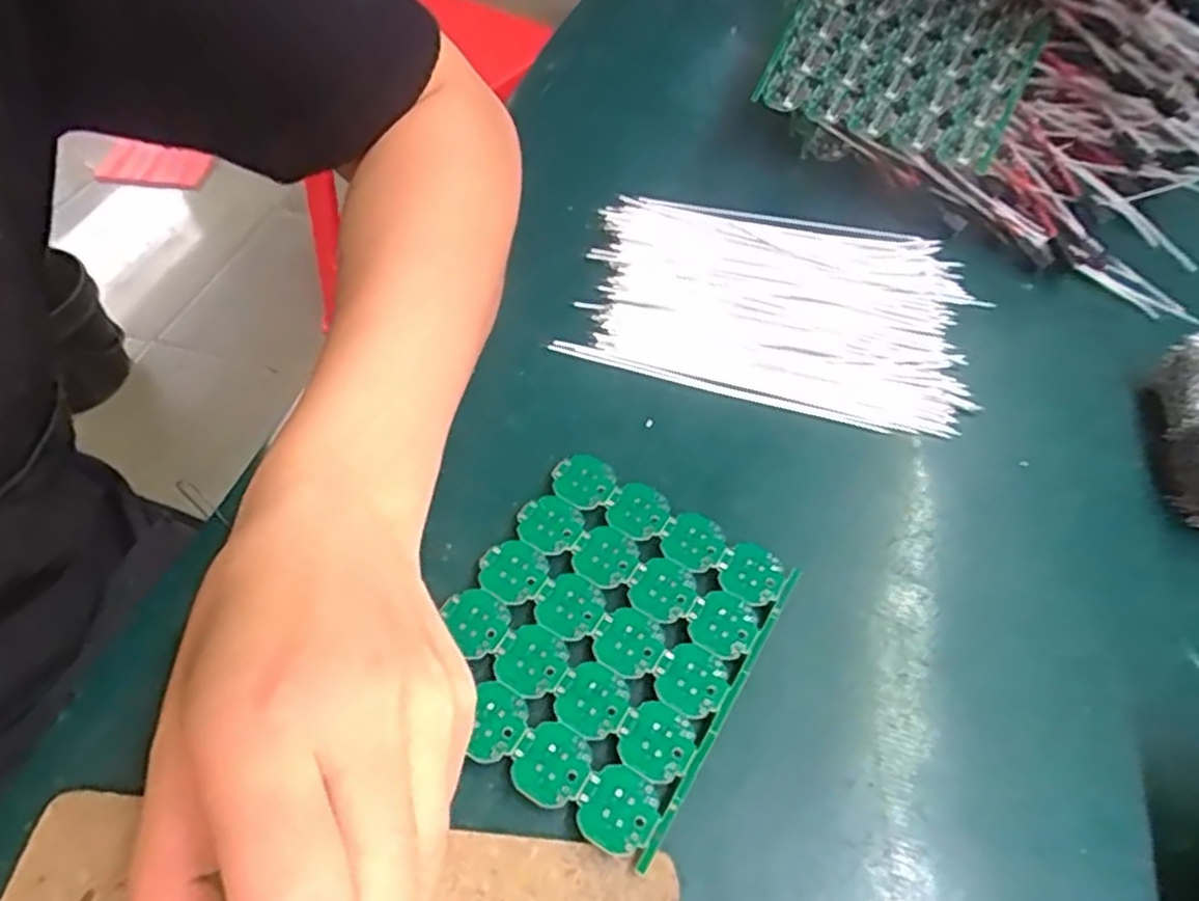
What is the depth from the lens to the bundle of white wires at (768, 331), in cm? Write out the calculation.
Edge pixels: (575, 306), (962, 383)
Actual size parallel to the image plane ~ 17.7 cm
Size in pixels = sqrt((962 - 575)**2 + (383 - 306)**2) = 395 px
Focal length ~ 760 px
Depth = focal length * actual size / size in pixels = 760 * 17.7 / 395 = 34.1 cm
